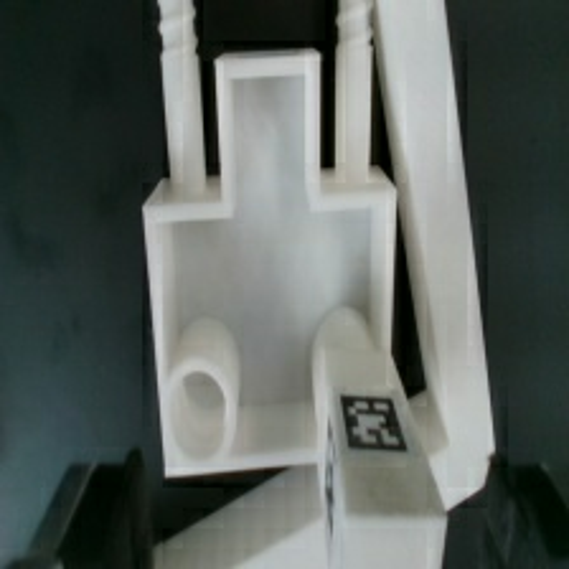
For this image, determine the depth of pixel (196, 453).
18.2 centimetres or so.
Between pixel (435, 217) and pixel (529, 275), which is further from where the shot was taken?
Pixel (529, 275) lies farther out.
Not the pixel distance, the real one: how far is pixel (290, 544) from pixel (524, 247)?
Estimated: 14.1 centimetres.
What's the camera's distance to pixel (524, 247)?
I'd estimate 20.0 centimetres.
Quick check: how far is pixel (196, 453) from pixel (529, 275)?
Just about 17.0 centimetres.
